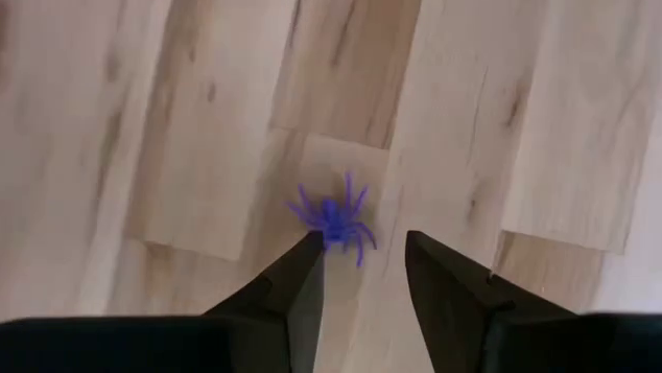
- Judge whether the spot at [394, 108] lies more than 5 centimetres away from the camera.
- Yes
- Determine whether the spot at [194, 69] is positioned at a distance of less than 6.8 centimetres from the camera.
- No
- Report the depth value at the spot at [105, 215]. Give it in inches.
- Approximately 4.8 inches
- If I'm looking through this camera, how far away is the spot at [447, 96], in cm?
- Approximately 11.8 centimetres
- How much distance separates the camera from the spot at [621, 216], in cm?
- Approximately 11.6 centimetres
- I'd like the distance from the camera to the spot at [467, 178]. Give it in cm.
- Approximately 11.7 centimetres
